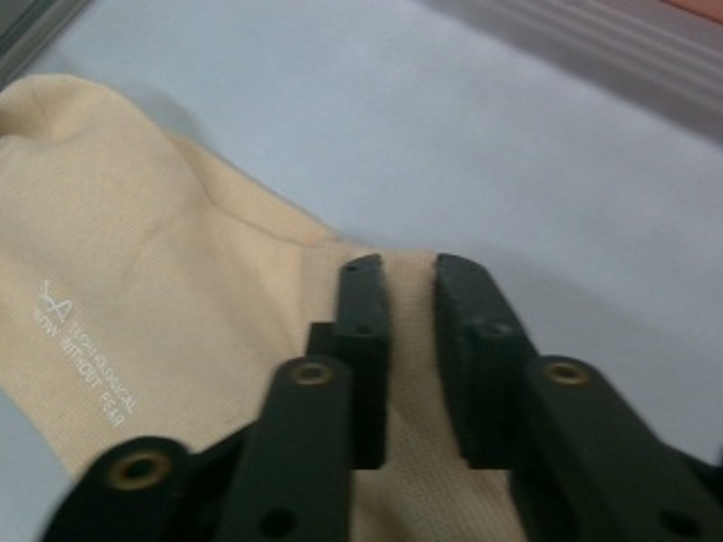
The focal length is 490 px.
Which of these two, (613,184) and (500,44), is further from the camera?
(500,44)

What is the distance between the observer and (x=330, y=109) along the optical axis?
14.5 centimetres

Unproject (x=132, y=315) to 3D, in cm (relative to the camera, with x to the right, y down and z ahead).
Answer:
(-5.1, 1.0, 10.9)

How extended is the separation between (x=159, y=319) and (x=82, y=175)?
0.041 metres

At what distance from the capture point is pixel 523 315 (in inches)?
4.47

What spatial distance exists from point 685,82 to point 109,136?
0.479 ft

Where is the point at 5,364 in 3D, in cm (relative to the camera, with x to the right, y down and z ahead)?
(-8.4, 2.2, 11.7)

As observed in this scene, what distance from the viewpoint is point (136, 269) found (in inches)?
4.25

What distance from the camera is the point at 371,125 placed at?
0.458 ft

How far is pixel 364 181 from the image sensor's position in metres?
0.134

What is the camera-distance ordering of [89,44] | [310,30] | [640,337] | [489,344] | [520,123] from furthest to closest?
[89,44]
[310,30]
[520,123]
[640,337]
[489,344]

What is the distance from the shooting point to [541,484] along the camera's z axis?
0.063 meters

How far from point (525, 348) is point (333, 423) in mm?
31

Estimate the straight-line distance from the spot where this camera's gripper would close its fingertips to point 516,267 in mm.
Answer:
28

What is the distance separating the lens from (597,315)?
0.359 feet

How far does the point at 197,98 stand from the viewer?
15.8 centimetres

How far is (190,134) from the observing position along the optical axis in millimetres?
154

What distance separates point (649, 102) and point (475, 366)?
95mm

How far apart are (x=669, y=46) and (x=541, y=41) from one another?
0.106 feet

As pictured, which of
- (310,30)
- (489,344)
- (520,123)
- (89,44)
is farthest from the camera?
(89,44)

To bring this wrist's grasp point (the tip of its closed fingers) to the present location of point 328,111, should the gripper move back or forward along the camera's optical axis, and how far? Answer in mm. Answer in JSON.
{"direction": "forward", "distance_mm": 32}

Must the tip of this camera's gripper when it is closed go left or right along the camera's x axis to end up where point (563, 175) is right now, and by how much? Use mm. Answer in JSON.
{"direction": "right", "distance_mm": 40}

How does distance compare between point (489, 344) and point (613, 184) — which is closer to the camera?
point (489, 344)

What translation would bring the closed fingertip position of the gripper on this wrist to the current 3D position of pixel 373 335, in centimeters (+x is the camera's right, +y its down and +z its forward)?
(-0.9, 0.3, -3.9)

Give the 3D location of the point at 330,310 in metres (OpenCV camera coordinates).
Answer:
(-0.006, 0.008, 0.102)

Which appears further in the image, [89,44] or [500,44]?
[89,44]

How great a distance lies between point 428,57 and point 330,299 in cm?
8.3
